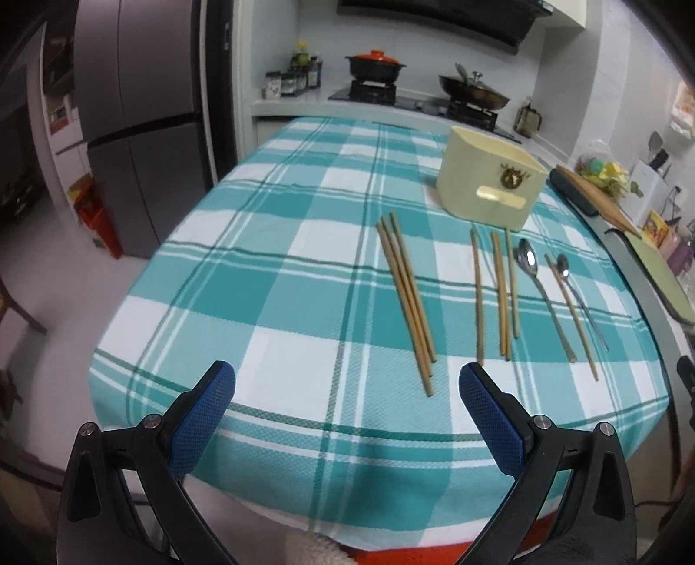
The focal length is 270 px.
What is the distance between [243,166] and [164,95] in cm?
66.6

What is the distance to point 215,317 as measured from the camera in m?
0.232

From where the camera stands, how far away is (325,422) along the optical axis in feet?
0.587

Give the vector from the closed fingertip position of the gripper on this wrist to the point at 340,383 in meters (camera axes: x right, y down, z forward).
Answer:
(-0.003, 0.041, 0.072)

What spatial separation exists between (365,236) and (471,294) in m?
0.148

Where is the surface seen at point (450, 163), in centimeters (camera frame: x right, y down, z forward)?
(17.1, -20.3, 38.1)

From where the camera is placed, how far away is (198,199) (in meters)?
0.946

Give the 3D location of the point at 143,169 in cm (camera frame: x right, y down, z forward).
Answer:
(-88.6, -51.6, 84.2)

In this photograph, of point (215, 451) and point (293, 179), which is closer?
point (215, 451)

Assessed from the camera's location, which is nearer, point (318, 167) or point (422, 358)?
point (422, 358)

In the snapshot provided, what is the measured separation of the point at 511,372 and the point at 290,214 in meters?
0.332

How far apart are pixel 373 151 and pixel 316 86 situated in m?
0.824

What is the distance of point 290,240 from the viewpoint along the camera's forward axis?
12.50 inches

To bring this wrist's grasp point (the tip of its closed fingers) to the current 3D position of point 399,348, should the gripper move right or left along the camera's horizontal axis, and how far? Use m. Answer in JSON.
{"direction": "right", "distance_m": 0.048}

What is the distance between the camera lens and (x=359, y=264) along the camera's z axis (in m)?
0.298

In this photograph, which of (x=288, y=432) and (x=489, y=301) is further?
(x=489, y=301)

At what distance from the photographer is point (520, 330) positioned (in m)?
0.254

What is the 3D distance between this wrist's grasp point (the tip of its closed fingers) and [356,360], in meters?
0.092

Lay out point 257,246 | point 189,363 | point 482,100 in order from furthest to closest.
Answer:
1. point 482,100
2. point 257,246
3. point 189,363

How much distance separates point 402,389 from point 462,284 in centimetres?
15.4

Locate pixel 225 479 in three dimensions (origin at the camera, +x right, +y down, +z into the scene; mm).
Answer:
(-84, 134, 138)

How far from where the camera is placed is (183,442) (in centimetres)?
6.2

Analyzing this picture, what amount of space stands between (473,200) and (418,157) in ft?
0.857

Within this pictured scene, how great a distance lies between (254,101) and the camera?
2.350ft

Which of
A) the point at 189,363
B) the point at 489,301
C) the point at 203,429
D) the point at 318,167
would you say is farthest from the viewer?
the point at 318,167

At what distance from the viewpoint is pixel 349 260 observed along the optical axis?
30.1 centimetres

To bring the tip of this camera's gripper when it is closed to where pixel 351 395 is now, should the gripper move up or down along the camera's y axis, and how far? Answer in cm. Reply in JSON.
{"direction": "down", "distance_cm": 4.9}
